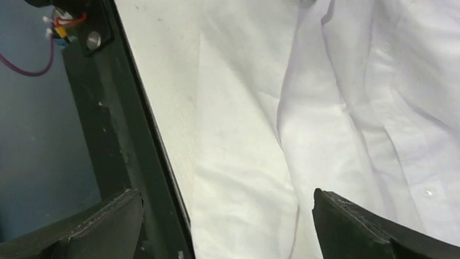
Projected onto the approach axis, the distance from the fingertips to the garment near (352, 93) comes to 16 centimeters.
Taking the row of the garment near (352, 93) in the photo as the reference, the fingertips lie below it.
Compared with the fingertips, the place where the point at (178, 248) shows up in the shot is lower.
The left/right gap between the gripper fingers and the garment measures 12 centimeters to the right.
